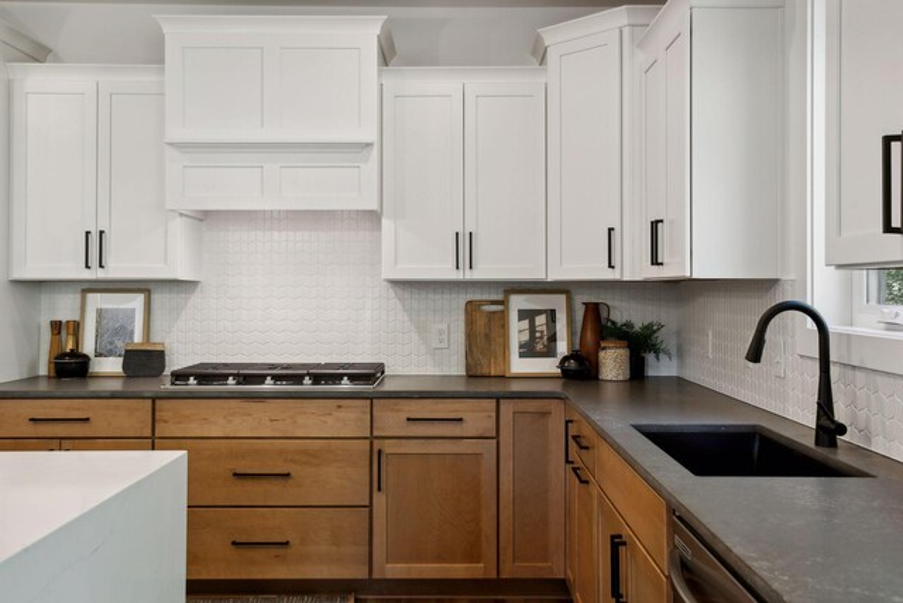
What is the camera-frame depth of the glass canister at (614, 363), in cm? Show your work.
Opposite edges: (614, 339), (614, 381)
Actual size parallel to the image plane ≈ 19.3 cm
Size in the image = 381 - 339 = 42 px
Focal length ≈ 690 px
Distance from the camera = focal length × actual size / size in the image = 690 × 19.3 / 42 = 317.1 cm
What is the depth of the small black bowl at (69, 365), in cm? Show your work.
Opposite edges: (53, 364), (90, 364)
Actual size parallel to the image plane ≈ 17.4 cm
Size in the image = 90 - 53 = 37 px
Distance from the camera = focal length × actual size / size in the image = 690 × 17.4 / 37 = 324.5 cm
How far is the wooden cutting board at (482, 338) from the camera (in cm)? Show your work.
Opposite edges: (484, 299), (486, 377)
Actual size parallel to the image plane ≈ 38.0 cm
Size in the image = √((486 - 484)² + (377 - 299)²) = 78 px
Distance from the camera = focal length × actual size / size in the image = 690 × 38.0 / 78 = 336.2 cm
